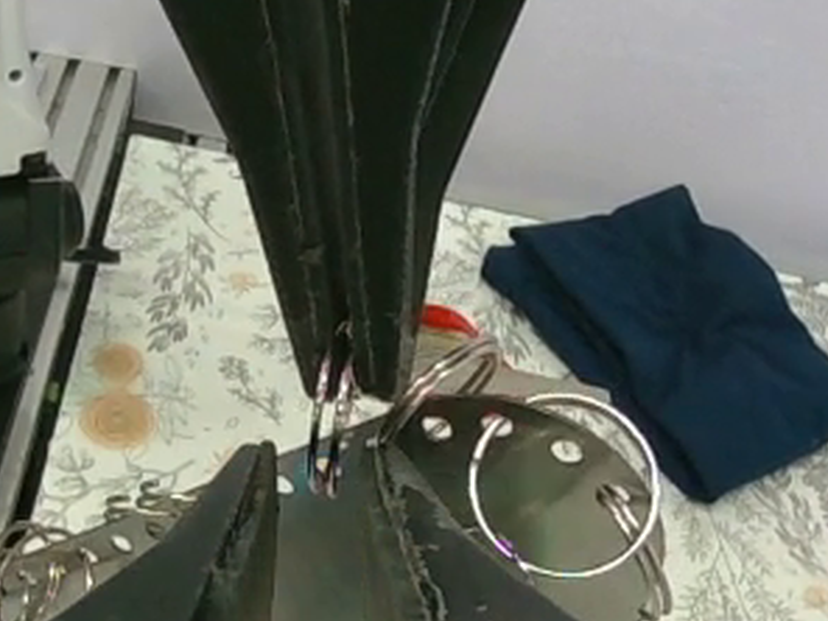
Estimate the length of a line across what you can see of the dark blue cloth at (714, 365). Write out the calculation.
True size ≈ 20.8 cm
Edge pixels: (580, 221), (799, 457)
Apparent size = √((799 − 580)² + (457 − 221)²) = 322 px
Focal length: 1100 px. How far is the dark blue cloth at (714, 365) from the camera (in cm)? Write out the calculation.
Distance = focal length × true size ÷ apparent size = 1100 × 20.8 ÷ 322 = 71.1 cm
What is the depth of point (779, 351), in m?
0.691
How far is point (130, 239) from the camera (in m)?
0.678
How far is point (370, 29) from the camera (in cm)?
11.8
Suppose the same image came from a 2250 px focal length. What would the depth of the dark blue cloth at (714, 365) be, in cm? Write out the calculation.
Distance = focal length × true size ÷ apparent size = 2250 × 20.8 ÷ 322 = 145.3 cm
